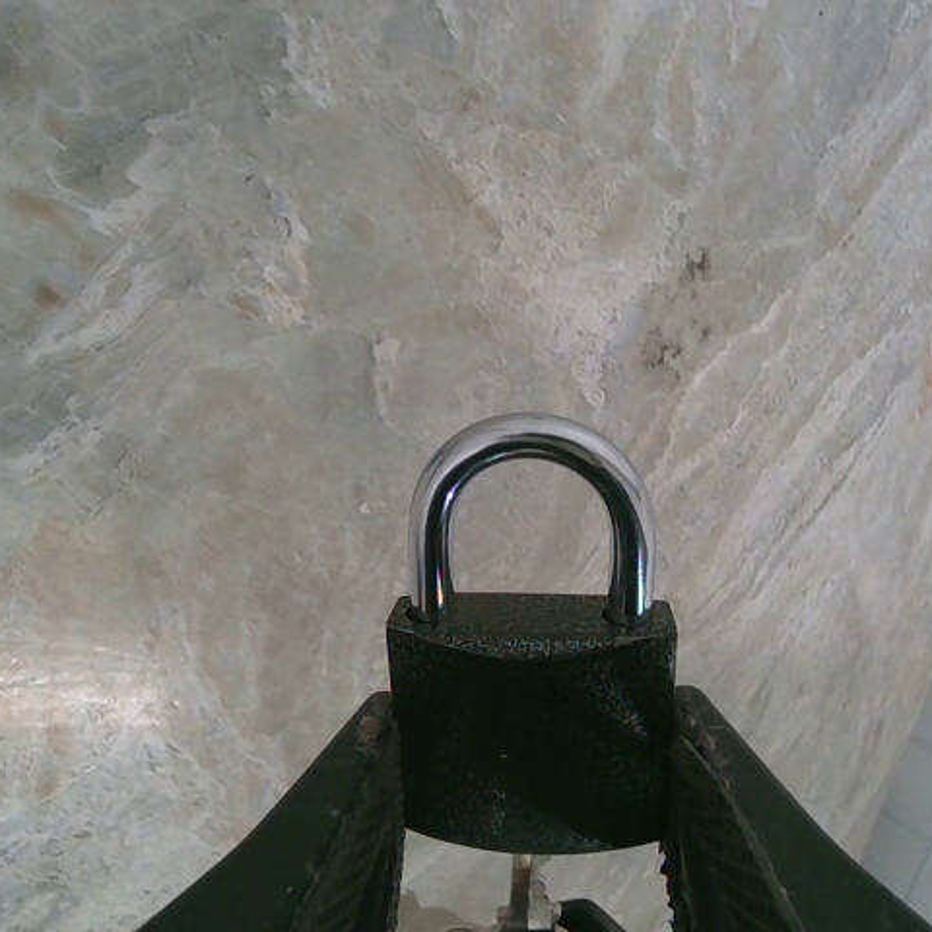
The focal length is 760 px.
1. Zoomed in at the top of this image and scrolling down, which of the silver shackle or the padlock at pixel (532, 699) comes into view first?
The silver shackle.
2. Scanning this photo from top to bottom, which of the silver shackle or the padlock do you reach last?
The padlock.
